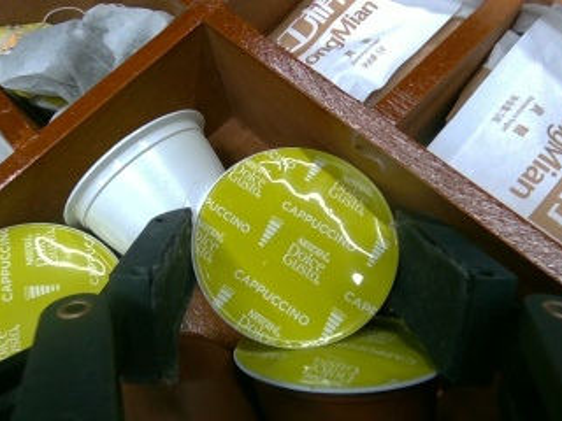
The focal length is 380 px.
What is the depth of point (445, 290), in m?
0.069
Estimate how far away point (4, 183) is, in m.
0.101
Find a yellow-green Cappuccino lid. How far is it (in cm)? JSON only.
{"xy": [295, 241], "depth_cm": 9.9}
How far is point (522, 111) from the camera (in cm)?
9.9
